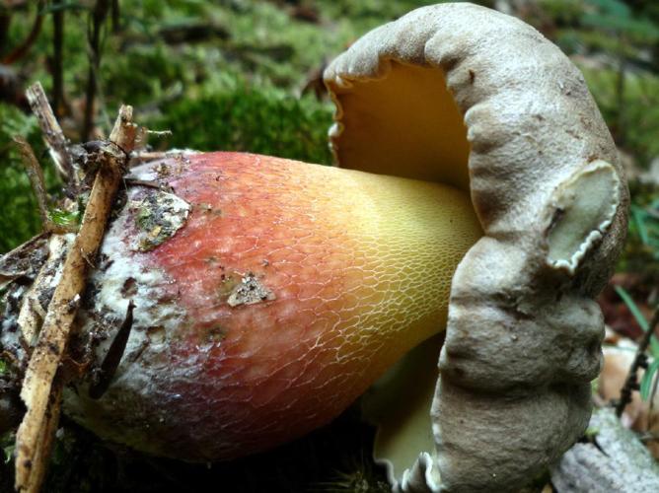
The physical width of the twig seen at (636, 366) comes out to 0.3 cm.
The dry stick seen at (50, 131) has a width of 0.4 cm.
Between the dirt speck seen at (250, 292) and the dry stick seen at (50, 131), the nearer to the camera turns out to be the dirt speck.
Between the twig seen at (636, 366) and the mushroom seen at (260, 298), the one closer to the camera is the mushroom.
